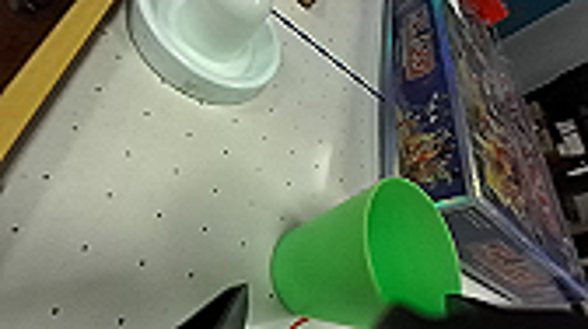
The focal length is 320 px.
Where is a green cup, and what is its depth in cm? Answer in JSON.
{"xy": [365, 260], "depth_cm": 12.8}
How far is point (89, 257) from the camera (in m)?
0.141
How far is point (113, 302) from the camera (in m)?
0.141
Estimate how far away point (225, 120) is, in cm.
21.3
